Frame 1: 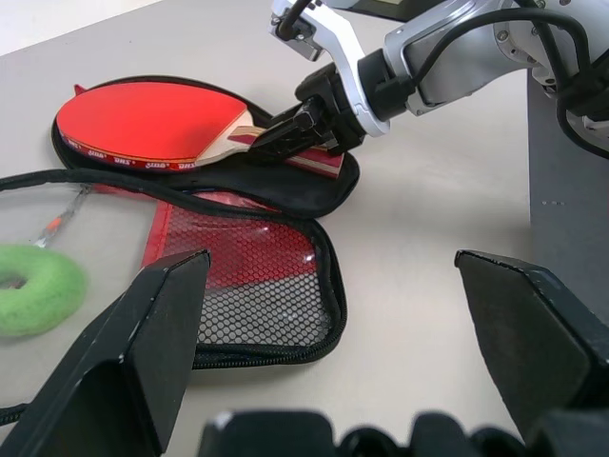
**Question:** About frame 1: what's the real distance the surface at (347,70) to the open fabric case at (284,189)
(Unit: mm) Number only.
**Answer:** 105

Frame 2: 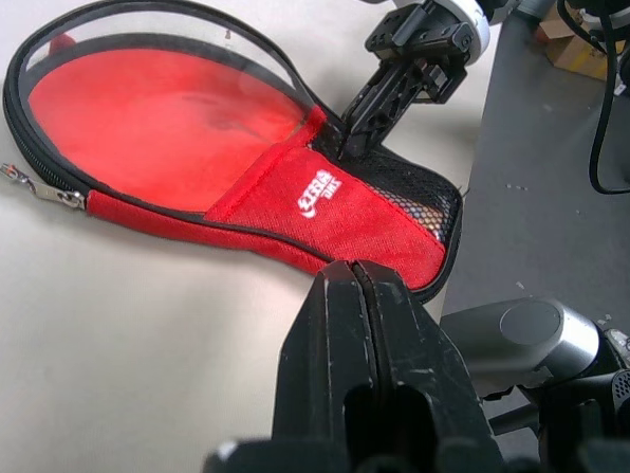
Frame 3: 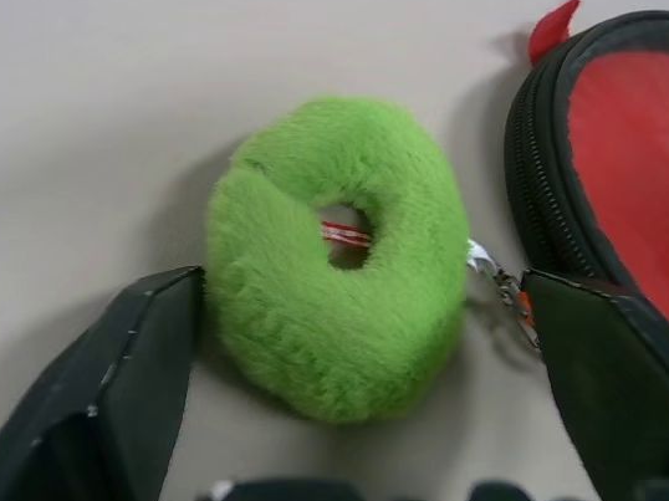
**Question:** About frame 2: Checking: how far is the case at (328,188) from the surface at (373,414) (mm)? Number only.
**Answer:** 197

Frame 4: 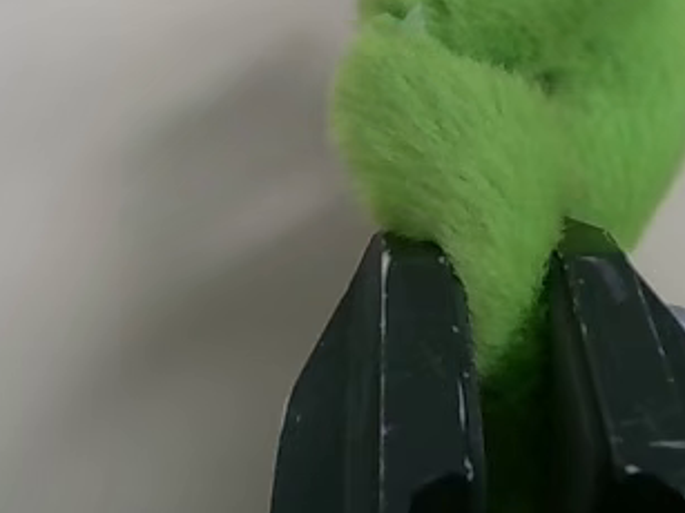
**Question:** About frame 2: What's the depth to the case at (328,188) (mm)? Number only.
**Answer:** 249

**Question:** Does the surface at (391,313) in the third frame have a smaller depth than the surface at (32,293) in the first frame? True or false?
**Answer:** true

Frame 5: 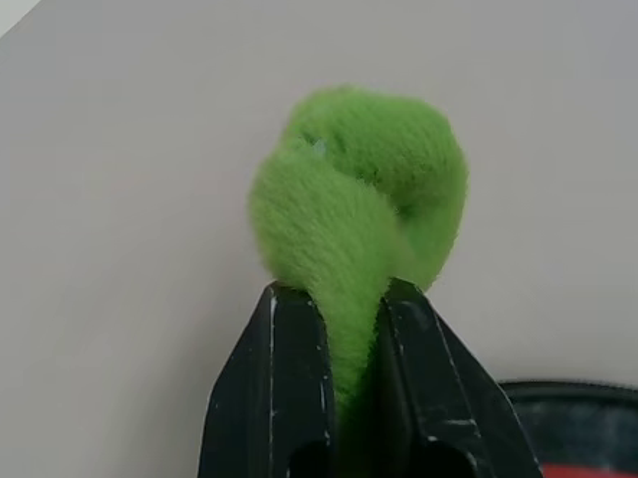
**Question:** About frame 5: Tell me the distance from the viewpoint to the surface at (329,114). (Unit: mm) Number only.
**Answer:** 100

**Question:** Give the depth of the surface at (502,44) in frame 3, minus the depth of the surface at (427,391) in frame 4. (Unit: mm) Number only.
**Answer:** 101

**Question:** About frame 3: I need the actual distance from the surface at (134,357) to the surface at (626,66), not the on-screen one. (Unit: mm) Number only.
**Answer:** 171

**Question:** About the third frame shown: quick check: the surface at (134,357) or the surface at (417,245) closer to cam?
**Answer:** surface at (134,357)

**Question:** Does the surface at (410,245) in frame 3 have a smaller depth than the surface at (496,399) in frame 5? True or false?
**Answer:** false

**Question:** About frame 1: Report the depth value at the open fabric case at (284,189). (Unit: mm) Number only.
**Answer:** 311

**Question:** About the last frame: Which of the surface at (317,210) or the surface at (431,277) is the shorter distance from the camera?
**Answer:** surface at (317,210)

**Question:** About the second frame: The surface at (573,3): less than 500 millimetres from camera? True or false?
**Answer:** true

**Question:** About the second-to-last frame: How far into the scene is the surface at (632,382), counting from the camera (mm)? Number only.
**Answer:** 67

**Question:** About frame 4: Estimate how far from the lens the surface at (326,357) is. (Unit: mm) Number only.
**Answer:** 74

